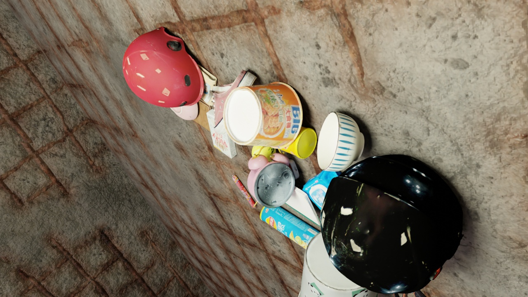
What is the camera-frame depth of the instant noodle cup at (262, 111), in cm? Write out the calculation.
Opposite edges: (223, 115), (302, 115)
True size across the view ≈ 17.1 cm
Size in pixels = 302 - 223 = 79 px
Focal length ≈ 380 px
Depth = focal length * true size / size in pixels = 380 * 17.1 / 79 = 82.3 cm
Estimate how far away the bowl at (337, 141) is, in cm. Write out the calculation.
Opposite edges: (336, 112), (336, 171)
True size across the view ≈ 11.7 cm
Size in pixels = 171 - 112 = 59 px
Depth = focal length * true size / size in pixels = 380 * 11.7 / 59 = 75.4 cm
